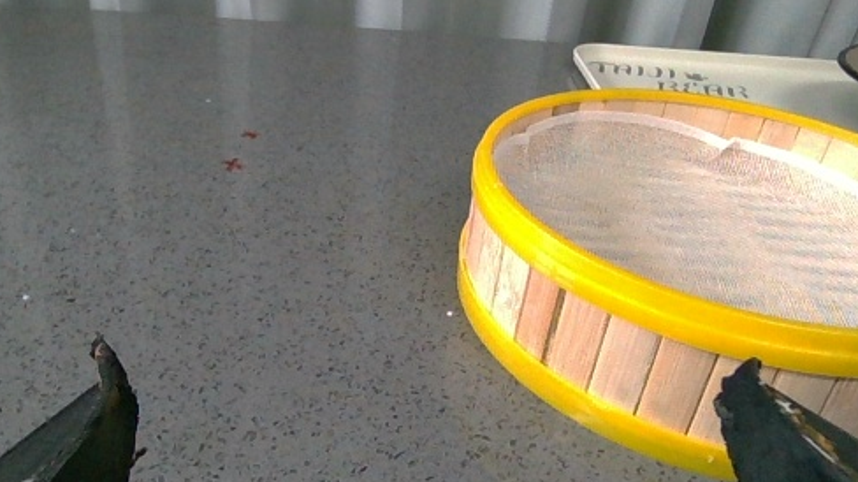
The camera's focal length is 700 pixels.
How far in front of the end effector tip, along its axis, is the yellow-rimmed bamboo steamer located at x=660, y=238? Tell me briefly.
=> Still 20.9 centimetres.
How far should you strafe to line up with the yellow-rimmed bamboo steamer located at x=660, y=238? Tell me briefly.
=> About 13.3 centimetres to the right, I think.
